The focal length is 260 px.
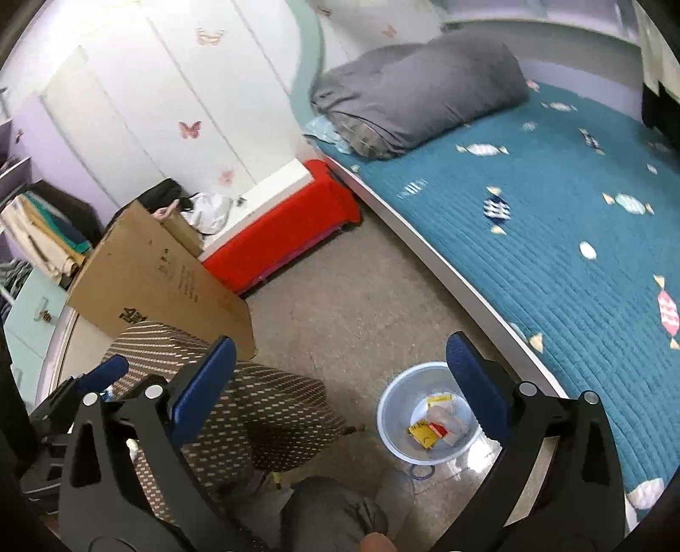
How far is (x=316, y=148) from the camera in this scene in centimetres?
135.9

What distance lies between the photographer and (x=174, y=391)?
0.065 m

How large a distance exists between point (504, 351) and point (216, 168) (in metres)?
1.487

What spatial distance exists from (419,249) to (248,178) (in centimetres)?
109.2

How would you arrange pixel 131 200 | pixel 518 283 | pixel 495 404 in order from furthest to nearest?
pixel 131 200 → pixel 518 283 → pixel 495 404

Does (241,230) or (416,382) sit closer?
(416,382)

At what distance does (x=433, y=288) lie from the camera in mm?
975

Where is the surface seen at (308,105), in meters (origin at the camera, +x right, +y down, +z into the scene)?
(-0.175, -0.834, 1.203)

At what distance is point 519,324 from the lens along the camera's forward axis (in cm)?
37.4

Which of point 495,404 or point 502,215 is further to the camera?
point 502,215

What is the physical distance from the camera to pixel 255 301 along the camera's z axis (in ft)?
4.503

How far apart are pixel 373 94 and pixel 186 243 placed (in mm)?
1047

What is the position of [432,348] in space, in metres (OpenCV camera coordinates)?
(0.312, 0.296, 0.828)

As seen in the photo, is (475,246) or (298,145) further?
(298,145)

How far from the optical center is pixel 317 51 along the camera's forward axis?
102.3cm

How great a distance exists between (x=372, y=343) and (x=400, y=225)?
1.524ft

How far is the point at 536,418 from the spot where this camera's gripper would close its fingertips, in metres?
0.097

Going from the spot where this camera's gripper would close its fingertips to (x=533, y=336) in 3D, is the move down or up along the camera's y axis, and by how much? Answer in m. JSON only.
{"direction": "down", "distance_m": 0.089}

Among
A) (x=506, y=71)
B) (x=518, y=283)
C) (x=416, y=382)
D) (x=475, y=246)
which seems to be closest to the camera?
(x=518, y=283)

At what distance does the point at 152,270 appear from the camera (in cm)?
76.0

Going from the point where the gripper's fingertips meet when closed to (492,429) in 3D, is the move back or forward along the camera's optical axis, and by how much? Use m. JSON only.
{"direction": "back", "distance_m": 0.067}

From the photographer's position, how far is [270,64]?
1.014 m

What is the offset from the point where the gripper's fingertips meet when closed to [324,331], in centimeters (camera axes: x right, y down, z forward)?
(-7.1, 25.4, 94.2)

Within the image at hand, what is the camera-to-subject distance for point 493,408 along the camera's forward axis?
65 mm

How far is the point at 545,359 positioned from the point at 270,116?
4.842ft

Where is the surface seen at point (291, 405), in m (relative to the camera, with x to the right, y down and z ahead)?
(-0.070, 0.202, 0.325)

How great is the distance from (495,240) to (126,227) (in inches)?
44.90
